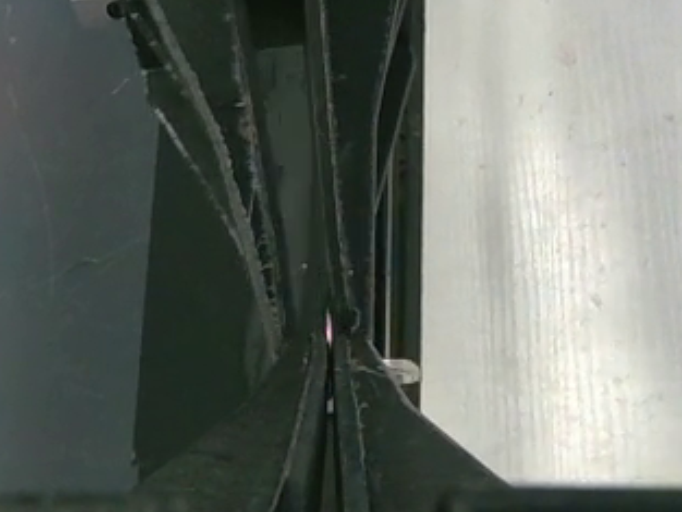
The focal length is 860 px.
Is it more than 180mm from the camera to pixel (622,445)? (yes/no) yes
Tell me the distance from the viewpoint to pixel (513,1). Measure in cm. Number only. 38.3
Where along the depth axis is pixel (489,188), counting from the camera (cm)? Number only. 36.9
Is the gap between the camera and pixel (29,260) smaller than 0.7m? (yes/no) yes
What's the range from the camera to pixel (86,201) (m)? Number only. 0.491
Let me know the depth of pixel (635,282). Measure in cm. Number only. 33.0
